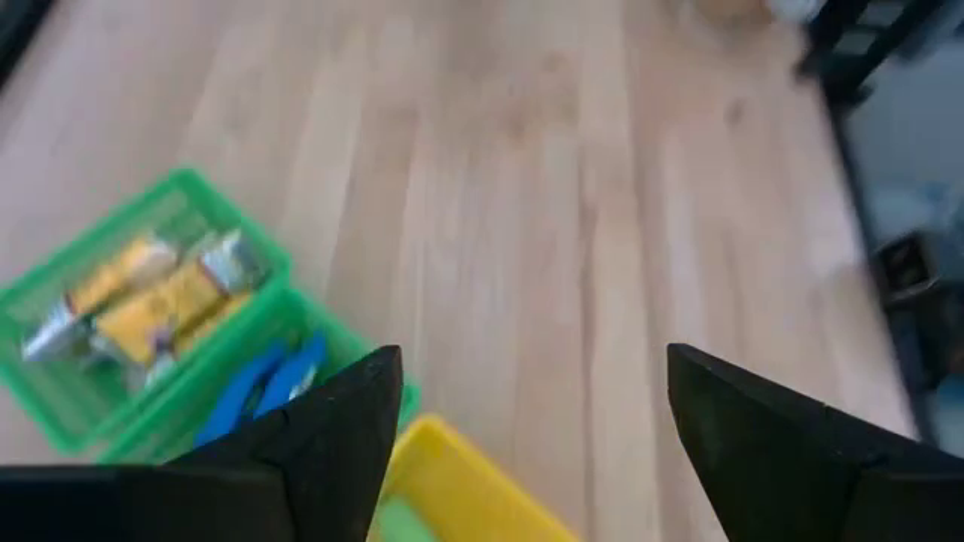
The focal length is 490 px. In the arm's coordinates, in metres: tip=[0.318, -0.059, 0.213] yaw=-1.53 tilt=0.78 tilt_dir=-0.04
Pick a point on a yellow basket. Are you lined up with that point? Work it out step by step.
Yellow basket: at (458, 485)
Going straight down, the gripper lands at: (474, 450)
Offset right in the image ~ -0.010 m
Offset up in the image ~ -0.021 m
Image right, in the arm's axes = (cos(yaw), sin(yaw)) = (cos(-1.53), sin(-1.53)) = (0.041, -0.999)
Image up, in the arm's axes = (-sin(yaw), cos(yaw)) = (0.999, 0.041)
Move = offset right * image right + offset up * image up = -0.010 * (0.041, -0.999) + (-0.021) * (0.999, 0.041) = (-0.021, 0.009) m
New position = tip + move = (0.318, -0.059) + (-0.021, 0.009) = (0.297, -0.050) m
Length of the move = sqrt((-0.021)**2 + 0.009**2) = 0.023 m
Lined up (within 0.02 m)? 0.023 >= 0.02, so no
